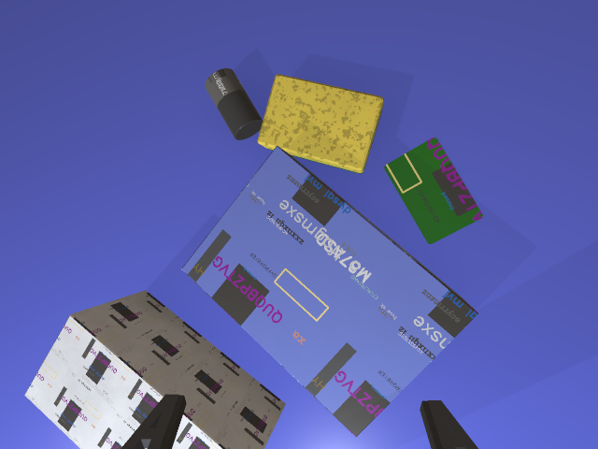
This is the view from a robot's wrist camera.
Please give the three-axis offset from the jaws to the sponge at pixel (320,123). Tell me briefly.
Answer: Move 1.3cm right, 2.5cm up and 25.3cm forward.
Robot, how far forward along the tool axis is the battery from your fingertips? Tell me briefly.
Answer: 27.5cm along the approach axis.
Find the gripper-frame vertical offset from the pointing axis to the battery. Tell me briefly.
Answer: The battery is 3.7cm up.
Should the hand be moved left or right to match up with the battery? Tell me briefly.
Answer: Pretty sure it's left.
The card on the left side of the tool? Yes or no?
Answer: no
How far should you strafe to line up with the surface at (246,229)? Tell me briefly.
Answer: 5.2cm left.
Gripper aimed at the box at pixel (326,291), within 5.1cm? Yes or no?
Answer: no
